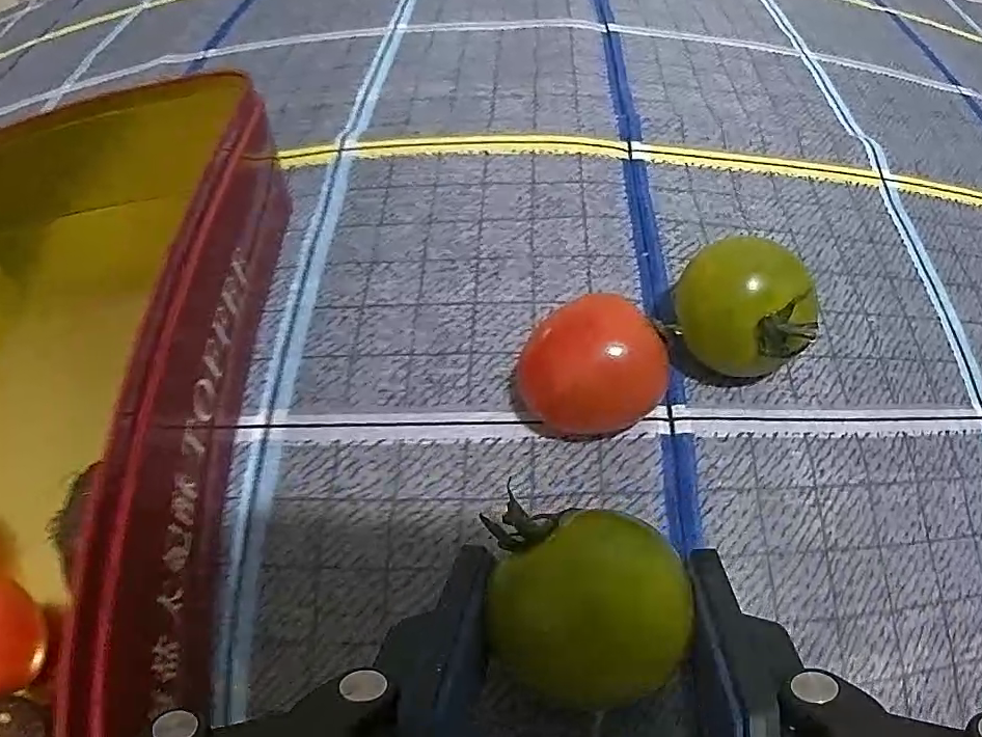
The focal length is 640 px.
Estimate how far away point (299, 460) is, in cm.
14.5
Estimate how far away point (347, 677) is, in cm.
7.6
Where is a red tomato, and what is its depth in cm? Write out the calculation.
Position in the image: (591, 373)
Edges: (535, 414), (649, 322)
Span in the image = √((649 - 535)² + (414 - 322)²) = 146 px
True span ≈ 3.3 cm
Distance from the camera = focal length × true span / span in the image = 640 × 3.3 / 146 = 14.5 cm
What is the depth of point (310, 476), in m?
0.143
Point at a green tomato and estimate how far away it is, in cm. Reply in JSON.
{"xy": [746, 302], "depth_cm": 14.5}
